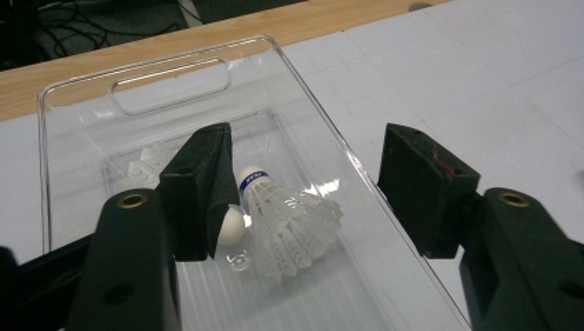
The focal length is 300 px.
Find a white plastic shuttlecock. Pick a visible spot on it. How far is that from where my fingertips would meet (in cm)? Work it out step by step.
Where the fingertips would meet: pixel (305, 152), depth ≈ 10.8 cm
White plastic shuttlecock: pixel (295, 217), depth ≈ 21.5 cm
Ahead = object depth − fingertip depth = 21.5 − 10.8 = 10.7 cm
Right of the fingertips ≈ -0.3 cm
Down from the fingertips ≈ 4.1 cm
Distance = √(ahead² + right² + down²) = √(10.7² + (-0.3)² + 4.1²) = 11.5 cm
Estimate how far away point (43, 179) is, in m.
0.152
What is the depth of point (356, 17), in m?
0.399
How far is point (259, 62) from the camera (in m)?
0.320
